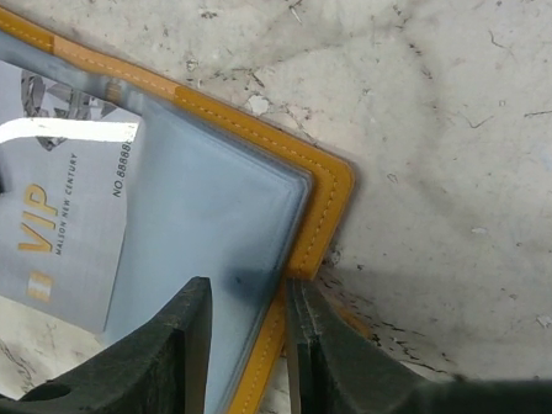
Q: How far is pixel (142, 309) away from pixel (276, 182)?
Options: 7.2 cm | 10.1 cm | 5.1 cm
A: 7.2 cm
Q: Pixel (410, 336) — depth?
Options: 22.4 cm | 10.1 cm | 15.1 cm | 6.8 cm
A: 15.1 cm
Q: Check whether the distance from the camera to pixel (474, 277) exceeds 6 cm.
Options: No | Yes
A: Yes
Q: How far away does pixel (276, 182) sit from the point where this was shot?
Options: 23.4 cm | 8.5 cm | 38.8 cm | 14.1 cm
A: 14.1 cm
Q: how much further back is pixel (142, 309) compared to pixel (327, 386)
Options: 5.6 cm | 10.5 cm
A: 10.5 cm
Q: Where along the depth axis is pixel (248, 271), counting from the camera?
Options: 10.1 cm | 15.3 cm
A: 15.3 cm
Q: Distance of pixel (16, 73) from the lens?
Options: 35.6 cm | 76.2 cm | 7.7 cm | 16.6 cm
A: 16.6 cm
Q: how far is it pixel (474, 277) to pixel (16, 73)
Options: 31.6 cm | 14.8 cm | 3.2 cm | 6.9 cm
A: 14.8 cm
